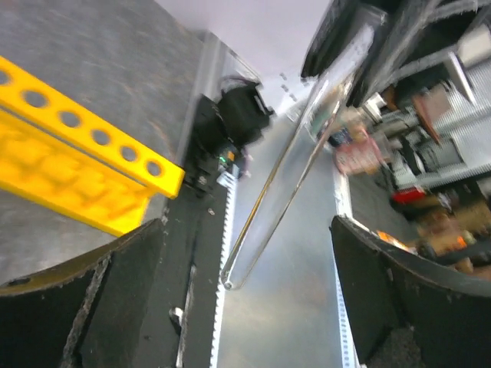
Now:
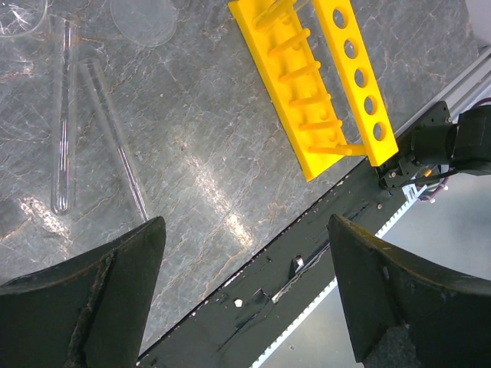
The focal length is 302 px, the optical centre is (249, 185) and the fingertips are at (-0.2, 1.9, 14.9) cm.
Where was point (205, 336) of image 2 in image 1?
out of view
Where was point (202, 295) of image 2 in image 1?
out of view
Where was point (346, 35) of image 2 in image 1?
[55, 110]
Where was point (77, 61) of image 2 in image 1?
out of view
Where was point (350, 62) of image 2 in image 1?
[78, 130]
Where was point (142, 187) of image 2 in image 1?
out of view
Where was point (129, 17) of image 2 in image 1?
out of view
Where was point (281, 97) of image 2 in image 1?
[42, 193]
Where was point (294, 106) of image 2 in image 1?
[63, 191]
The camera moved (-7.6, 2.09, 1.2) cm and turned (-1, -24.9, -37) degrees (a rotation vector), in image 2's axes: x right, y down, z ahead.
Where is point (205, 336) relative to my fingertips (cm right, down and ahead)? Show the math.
In image 1: out of view, so can't triangulate
Estimated depth ~ 35.6 cm
Right of the camera ~ -5.2 cm
Down from the camera ~ 18.0 cm
Offset = (right, down, depth) - fingertips = (-5.2, 18.0, 35.6) - (-0.2, 1.9, 14.9) = (-5.0, 16.1, 20.7) cm
Between the fingers? no
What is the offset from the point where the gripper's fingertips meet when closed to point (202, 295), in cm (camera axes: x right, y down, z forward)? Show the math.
In image 1: out of view, so can't triangulate
Estimated depth ~ 35.3 cm
Right of the camera ~ -5.6 cm
Down from the camera ~ 13.0 cm
Offset = (right, down, depth) - fingertips = (-5.6, 13.0, 35.3) - (-0.2, 1.9, 14.9) = (-5.4, 11.1, 20.4) cm
Between the fingers? no
